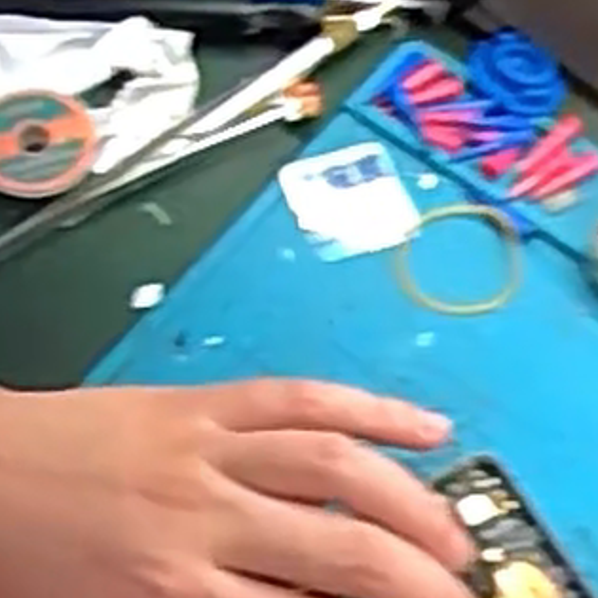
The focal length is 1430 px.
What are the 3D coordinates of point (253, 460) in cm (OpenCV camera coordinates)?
(-1.2, 4.3, 38.3)

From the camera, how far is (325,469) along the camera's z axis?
37.9cm

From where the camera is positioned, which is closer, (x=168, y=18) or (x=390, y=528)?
(x=390, y=528)

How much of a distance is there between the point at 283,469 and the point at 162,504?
0.110ft

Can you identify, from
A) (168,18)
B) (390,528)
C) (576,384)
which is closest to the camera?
(390,528)

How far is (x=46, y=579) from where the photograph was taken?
37.3cm

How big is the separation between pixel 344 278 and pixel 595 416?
91 mm

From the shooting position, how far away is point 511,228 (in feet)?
1.59

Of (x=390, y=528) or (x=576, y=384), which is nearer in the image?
(x=390, y=528)

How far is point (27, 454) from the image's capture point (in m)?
0.39

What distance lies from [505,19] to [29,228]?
189mm

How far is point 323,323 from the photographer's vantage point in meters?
0.47

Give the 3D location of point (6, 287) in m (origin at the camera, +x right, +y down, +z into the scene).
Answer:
(-0.096, -0.004, 0.466)

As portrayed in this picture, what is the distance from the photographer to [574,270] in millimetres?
476

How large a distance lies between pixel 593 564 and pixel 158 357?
0.15 metres

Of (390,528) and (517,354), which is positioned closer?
(390,528)

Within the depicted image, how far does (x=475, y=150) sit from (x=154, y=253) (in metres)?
0.12

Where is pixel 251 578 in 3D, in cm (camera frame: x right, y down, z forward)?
(-1.3, 7.3, 37.7)

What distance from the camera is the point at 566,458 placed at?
17.68 inches

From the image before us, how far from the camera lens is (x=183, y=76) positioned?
495 millimetres

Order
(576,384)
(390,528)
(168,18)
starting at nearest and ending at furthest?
(390,528), (576,384), (168,18)

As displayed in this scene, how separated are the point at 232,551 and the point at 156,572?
2.0cm

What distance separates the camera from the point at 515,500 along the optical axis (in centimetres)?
43.3
